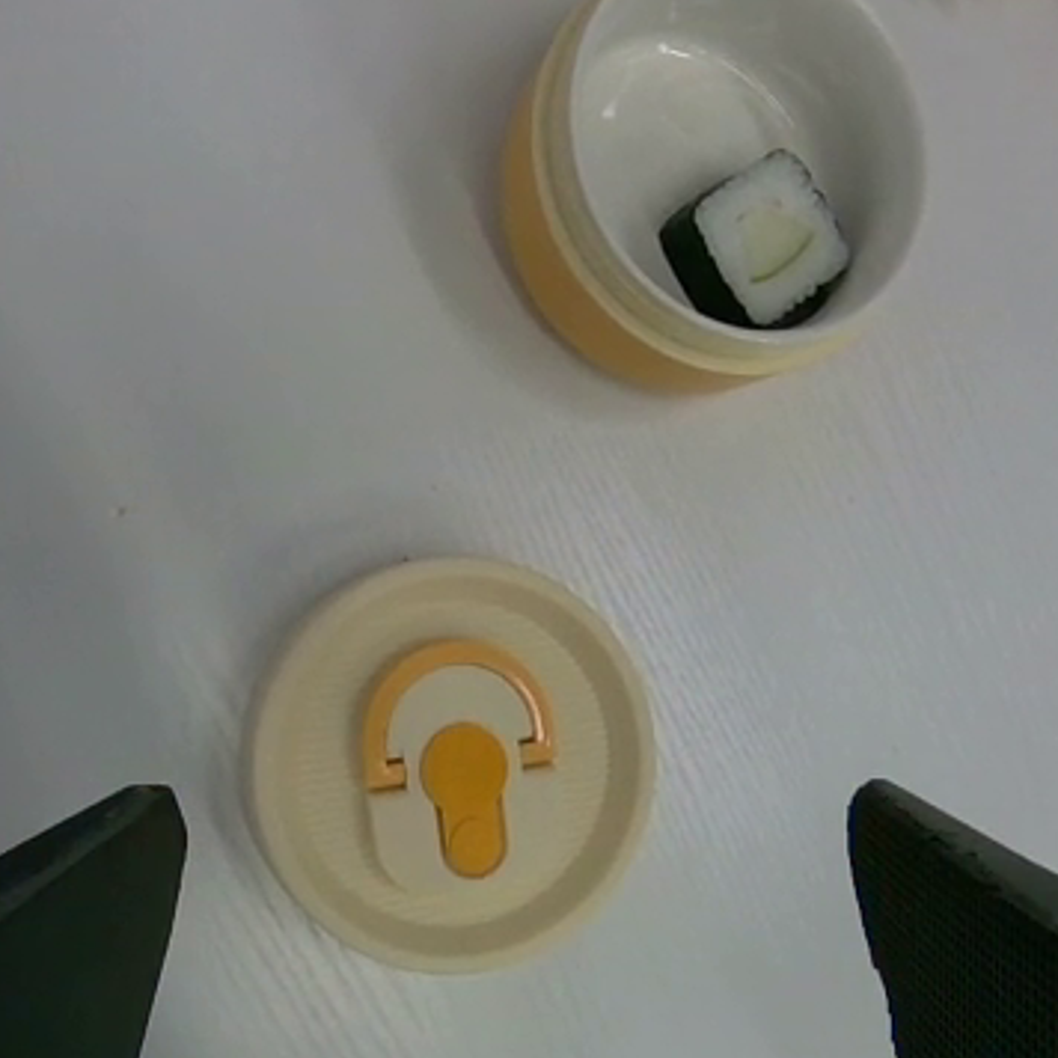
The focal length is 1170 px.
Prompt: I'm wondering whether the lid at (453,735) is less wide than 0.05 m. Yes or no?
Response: no

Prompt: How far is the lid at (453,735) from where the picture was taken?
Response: 31.7 cm

